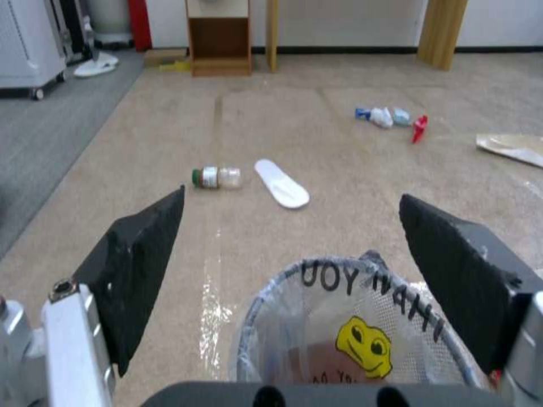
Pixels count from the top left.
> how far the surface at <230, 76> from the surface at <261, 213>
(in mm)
1193 mm
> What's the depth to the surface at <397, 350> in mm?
340 mm
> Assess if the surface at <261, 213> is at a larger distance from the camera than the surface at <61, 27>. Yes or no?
no
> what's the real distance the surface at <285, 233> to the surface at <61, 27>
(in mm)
2051 mm
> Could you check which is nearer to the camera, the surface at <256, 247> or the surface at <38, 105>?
the surface at <256, 247>
